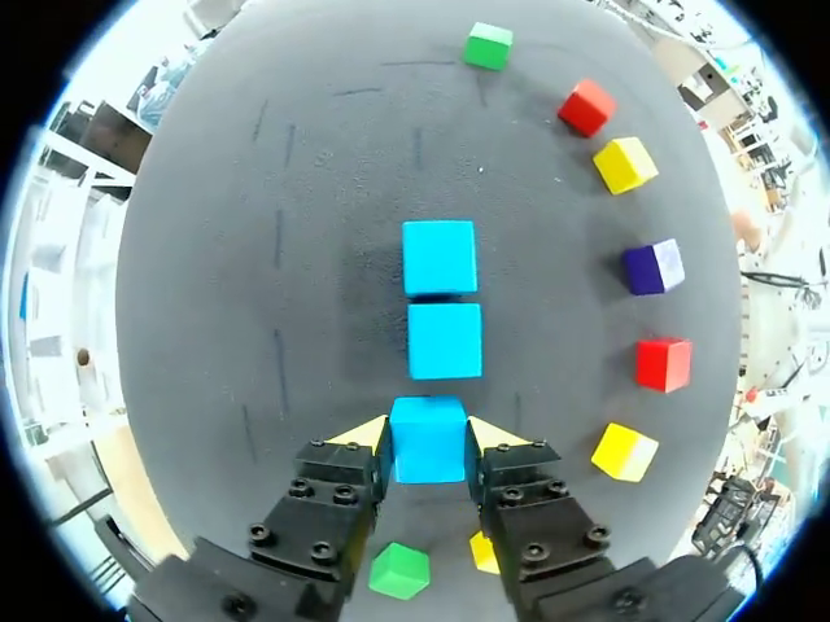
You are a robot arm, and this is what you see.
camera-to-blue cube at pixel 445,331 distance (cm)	11.0
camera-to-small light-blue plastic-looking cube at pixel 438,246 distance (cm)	11.0
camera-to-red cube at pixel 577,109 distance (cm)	12.4
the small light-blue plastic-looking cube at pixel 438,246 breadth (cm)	2.9
